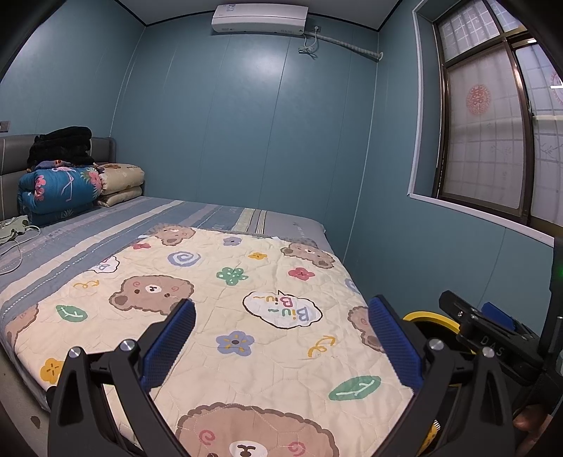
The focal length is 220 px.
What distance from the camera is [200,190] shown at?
1.867 meters

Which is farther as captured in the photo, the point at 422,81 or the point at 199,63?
the point at 199,63

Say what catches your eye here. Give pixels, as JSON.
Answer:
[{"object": "window", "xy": [493, 141]}, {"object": "cable", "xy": [14, 243]}]

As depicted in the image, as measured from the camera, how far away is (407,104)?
100.5 cm

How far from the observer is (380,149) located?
1.450 m

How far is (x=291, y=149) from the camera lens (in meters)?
1.742

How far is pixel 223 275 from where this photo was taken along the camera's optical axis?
63.7cm

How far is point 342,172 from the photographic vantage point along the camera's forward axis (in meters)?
1.780

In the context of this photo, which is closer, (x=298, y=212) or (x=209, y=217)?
(x=209, y=217)

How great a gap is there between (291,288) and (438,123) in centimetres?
124.6

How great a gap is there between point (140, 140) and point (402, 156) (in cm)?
232.7

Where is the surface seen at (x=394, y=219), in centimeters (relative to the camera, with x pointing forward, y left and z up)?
(115.7, -67.6, 11.5)

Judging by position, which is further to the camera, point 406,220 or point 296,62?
point 296,62

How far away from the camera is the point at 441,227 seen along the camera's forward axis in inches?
28.65

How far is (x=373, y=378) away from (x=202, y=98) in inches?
87.41

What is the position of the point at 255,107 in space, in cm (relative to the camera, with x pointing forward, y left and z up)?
(163.7, 22.5, 115.9)

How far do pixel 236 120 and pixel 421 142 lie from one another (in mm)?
1482

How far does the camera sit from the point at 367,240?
1530mm
